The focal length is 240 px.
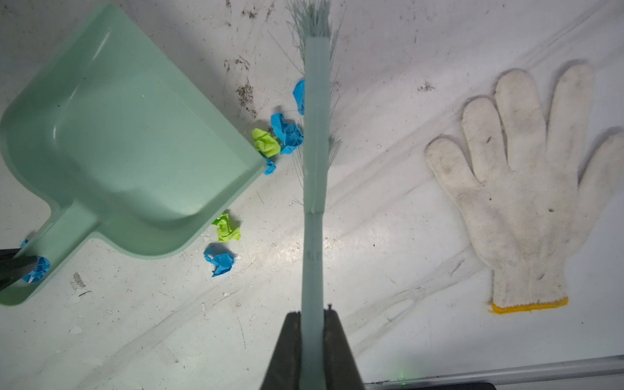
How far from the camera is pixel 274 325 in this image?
0.907 ft

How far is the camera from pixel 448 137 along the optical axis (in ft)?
0.692

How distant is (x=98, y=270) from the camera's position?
0.267 meters

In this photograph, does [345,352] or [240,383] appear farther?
[240,383]

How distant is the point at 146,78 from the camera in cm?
18.8

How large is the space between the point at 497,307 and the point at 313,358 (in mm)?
263

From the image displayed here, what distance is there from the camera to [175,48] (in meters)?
0.201

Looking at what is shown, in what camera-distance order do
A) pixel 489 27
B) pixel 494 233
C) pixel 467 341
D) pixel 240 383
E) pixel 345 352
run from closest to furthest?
1. pixel 345 352
2. pixel 489 27
3. pixel 494 233
4. pixel 467 341
5. pixel 240 383

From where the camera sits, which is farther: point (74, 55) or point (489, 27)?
point (489, 27)

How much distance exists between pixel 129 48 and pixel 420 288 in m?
0.331

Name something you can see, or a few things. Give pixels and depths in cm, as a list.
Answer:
- dustpan [128, 148]: 20.1 cm

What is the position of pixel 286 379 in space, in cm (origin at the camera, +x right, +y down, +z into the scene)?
(-0.7, 4.6, 6.4)

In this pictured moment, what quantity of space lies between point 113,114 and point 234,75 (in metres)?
0.103

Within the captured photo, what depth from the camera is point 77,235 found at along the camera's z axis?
181mm

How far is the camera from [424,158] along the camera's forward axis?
0.714ft

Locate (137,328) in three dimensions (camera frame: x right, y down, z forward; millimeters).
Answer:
(-210, 149, 287)

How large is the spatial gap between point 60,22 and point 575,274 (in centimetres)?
52.3

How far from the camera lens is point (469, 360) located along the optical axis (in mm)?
276
